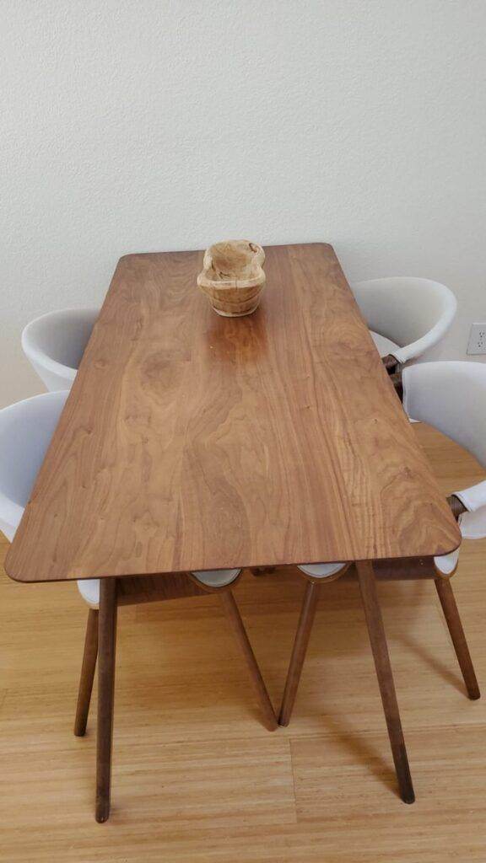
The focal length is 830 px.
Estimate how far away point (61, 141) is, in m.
2.922
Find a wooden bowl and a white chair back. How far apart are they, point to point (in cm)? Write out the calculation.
Wooden bowl: pixel (233, 277), depth ≈ 275.0 cm
White chair back: pixel (407, 312), depth ≈ 297.6 cm
Difference across the image ≈ 62.2 cm
Depth difference = 297.6 - 275.0 = 22.6 cm
Distance = sqrt(difference across the image^2 + depth difference^2) = sqrt(62.2^2 + 22.6^2) = 66.2 cm
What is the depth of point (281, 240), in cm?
319.6
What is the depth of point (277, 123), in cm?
290.8
